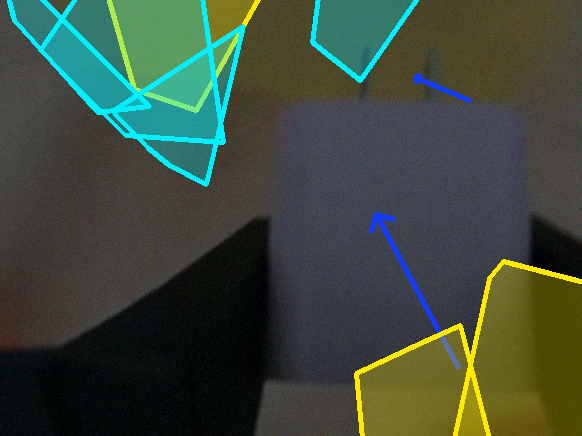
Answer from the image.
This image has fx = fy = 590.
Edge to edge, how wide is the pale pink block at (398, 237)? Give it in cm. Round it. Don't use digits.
Four centimetres
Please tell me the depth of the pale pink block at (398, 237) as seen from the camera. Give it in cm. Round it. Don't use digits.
Nine centimetres
